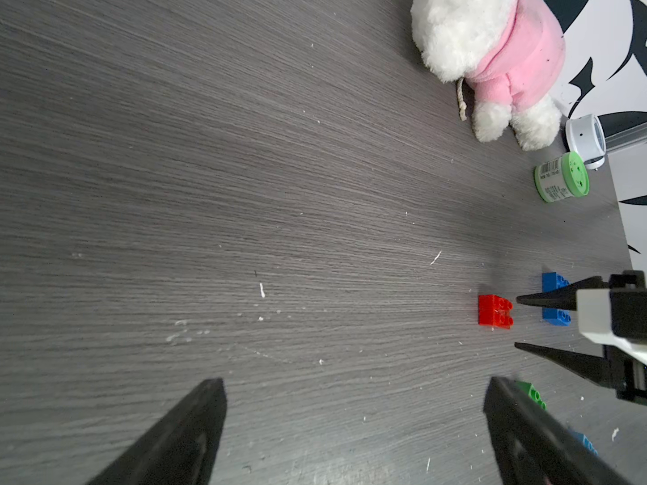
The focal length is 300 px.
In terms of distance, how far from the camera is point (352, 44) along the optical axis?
305 millimetres

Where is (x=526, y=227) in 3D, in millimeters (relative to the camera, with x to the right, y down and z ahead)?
(298, -21, 413)

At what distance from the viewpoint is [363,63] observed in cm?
30.8

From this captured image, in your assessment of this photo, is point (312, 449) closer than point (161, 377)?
No

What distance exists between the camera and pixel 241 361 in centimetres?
20.3

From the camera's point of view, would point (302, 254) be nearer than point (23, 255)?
No

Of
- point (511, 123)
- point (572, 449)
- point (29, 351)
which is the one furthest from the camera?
point (511, 123)

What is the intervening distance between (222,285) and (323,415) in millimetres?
114

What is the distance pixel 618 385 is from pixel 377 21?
1.329ft

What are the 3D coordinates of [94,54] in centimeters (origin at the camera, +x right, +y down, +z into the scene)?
(-14.1, -11.0, 19.4)

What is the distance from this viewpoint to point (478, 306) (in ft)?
1.076

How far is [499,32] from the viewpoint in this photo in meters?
0.294

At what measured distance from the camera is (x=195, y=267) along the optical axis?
0.200 m

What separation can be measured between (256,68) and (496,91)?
0.292 meters

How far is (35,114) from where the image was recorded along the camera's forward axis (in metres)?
0.176

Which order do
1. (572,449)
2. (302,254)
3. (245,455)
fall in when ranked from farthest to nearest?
(302,254) > (245,455) > (572,449)

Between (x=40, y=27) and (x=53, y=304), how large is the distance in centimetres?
15.0

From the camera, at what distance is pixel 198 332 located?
195mm

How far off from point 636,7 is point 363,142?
53.2cm

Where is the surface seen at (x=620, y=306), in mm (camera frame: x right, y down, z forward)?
(198, 40, 185)

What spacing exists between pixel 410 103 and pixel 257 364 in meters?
0.297

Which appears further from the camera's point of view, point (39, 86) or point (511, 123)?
point (511, 123)

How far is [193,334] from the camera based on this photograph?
194 mm
